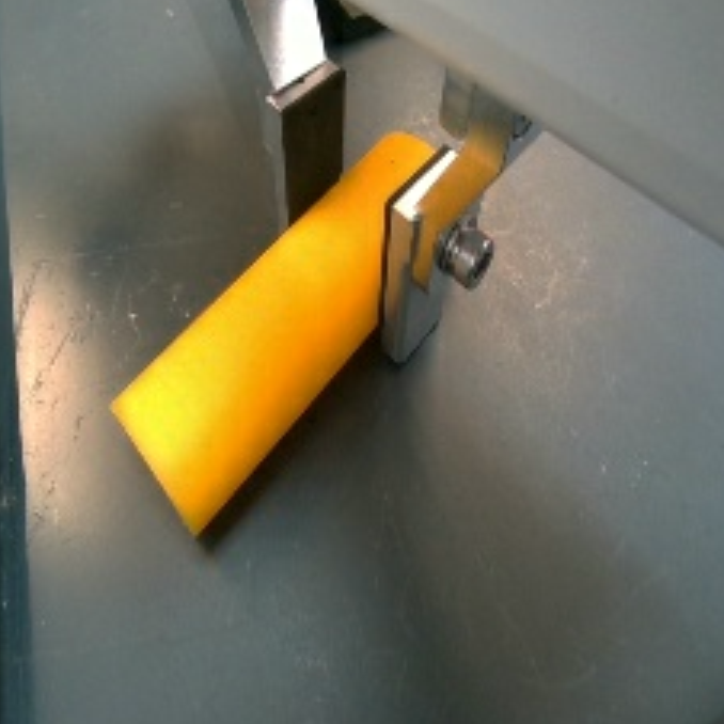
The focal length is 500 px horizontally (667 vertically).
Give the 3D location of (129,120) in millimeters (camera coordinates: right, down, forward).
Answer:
(-93, -73, 195)

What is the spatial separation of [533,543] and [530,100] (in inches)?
3.27

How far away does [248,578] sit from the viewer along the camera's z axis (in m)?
0.117

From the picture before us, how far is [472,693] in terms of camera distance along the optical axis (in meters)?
0.106

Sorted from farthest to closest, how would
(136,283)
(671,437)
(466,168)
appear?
1. (136,283)
2. (671,437)
3. (466,168)

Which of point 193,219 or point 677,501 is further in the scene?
point 193,219

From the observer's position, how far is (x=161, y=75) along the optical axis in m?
0.207

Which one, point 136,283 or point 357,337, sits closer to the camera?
point 357,337

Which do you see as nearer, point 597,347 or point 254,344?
point 254,344

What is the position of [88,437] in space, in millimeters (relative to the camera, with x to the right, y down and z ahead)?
(-76, 16, 133)

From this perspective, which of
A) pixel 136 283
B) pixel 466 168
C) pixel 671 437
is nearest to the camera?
pixel 466 168

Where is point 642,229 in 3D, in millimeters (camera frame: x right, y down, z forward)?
(90, -32, 165)

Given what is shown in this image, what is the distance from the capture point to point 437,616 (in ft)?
0.372

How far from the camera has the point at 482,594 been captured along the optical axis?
0.115 metres

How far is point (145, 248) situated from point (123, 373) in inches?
1.50

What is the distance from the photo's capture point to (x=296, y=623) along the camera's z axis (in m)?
0.113

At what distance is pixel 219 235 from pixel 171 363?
6.1 centimetres

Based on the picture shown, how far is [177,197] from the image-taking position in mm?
175

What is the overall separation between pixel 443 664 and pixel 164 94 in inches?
7.45

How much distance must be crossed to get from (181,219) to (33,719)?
117 mm

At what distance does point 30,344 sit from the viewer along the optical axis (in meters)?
0.147

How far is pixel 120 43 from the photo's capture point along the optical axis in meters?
0.219

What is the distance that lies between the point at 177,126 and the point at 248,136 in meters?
0.029
